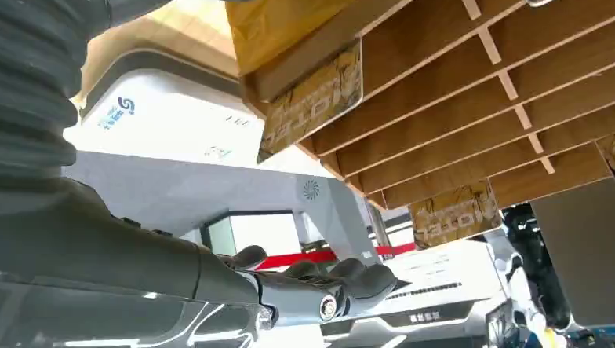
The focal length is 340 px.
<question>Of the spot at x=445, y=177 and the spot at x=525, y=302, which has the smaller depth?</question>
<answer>spot at x=445, y=177</answer>
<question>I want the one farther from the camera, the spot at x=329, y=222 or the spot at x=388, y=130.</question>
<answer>spot at x=329, y=222</answer>
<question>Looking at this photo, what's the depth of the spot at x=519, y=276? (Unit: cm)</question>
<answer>168.8</answer>
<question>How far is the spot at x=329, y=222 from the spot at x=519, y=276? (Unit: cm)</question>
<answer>102.7</answer>
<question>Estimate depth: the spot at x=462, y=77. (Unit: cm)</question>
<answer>16.0</answer>
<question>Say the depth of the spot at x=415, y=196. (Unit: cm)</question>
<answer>24.0</answer>
